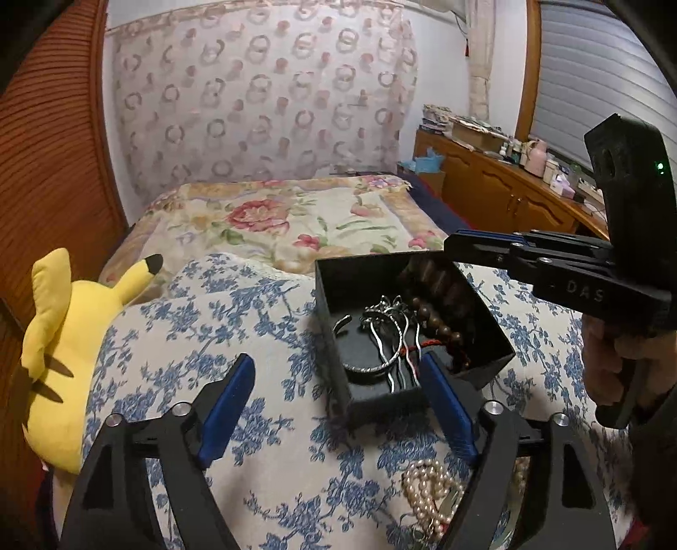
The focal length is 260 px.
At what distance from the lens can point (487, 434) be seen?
62 millimetres

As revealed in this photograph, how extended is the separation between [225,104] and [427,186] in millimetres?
1476

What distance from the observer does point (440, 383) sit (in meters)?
0.092

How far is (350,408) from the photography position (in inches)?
5.42

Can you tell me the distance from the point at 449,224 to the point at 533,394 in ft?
3.163

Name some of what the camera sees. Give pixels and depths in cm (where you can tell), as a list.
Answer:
- thin red cord [432,342]
- open black square jewelry box [334,292]: 23.8 cm
- blue-flowered white cloth [178,339]: 21.5 cm
- silver open cuff bangle [372,366]
- silver pronged hairpin [392,322]: 23.1 cm

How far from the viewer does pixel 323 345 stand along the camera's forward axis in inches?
8.84

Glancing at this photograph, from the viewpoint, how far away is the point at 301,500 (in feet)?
0.423

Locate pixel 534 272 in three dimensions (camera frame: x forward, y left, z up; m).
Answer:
(0.097, -0.092, 0.007)

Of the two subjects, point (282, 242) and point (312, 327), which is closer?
point (312, 327)

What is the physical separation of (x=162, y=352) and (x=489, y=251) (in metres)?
0.278

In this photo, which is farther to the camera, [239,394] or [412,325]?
[412,325]

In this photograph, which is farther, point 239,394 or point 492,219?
point 492,219

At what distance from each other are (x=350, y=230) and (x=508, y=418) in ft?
2.945

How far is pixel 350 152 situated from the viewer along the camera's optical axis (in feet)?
6.199

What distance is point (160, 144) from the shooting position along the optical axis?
137.1 cm

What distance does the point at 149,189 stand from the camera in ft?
5.083

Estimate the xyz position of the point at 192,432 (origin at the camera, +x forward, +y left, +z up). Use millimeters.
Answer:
(63, 46, -45)
